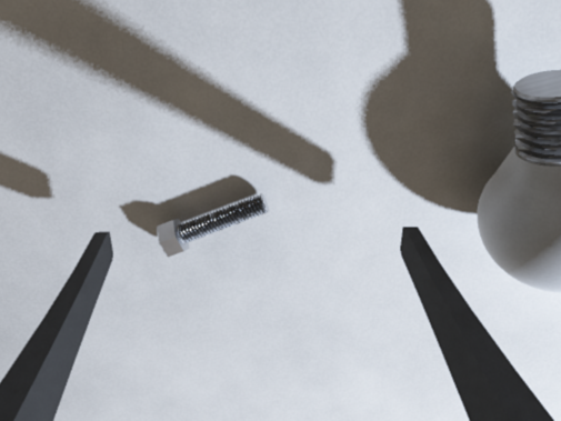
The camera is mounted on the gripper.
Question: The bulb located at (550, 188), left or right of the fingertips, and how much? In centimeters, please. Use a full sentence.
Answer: I need to move sideways to line up with the bulb located at (550, 188), and the move is 6.7 cm right.

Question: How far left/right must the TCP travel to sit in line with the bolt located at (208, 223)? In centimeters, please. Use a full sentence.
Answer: Taken left-right from the claw, the bolt located at (208, 223) is located 1.3 cm left.

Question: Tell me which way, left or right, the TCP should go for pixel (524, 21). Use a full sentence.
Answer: To bring the tool in line with pixel (524, 21), nudge it right.

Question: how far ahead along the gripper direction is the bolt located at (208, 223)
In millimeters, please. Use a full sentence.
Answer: The forward offset of the bolt located at (208, 223) from the gripper's fingertips along the tool axis is 8 mm.

